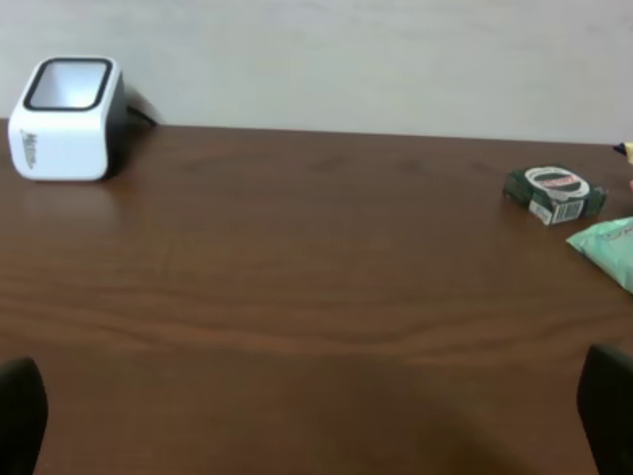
Q1. What is the distance between the camera and the small green box at (549, 189) (cm)? Roughly is fine. Format: JSON
A1. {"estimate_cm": 46}

Q2. Check whether the width of the small green box at (549, 189) is under 20 centimetres. Format: JSON
A2. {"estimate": true}

